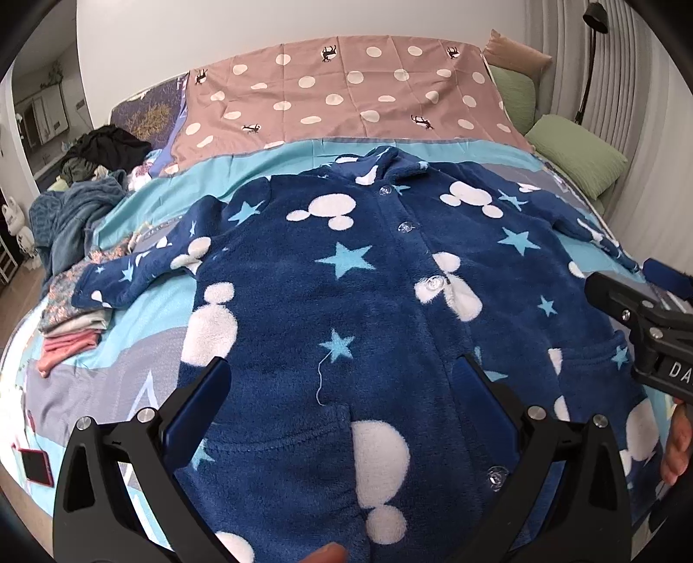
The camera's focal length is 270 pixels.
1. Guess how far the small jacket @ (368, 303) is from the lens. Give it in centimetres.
Roughly 21.2cm
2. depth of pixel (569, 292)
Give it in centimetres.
Roughly 20.9cm
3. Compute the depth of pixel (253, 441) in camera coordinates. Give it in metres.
Roughly 0.139m
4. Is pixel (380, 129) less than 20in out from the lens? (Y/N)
N
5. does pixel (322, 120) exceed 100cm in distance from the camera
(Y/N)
N
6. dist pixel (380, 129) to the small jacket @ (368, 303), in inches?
Roughly 28.8in
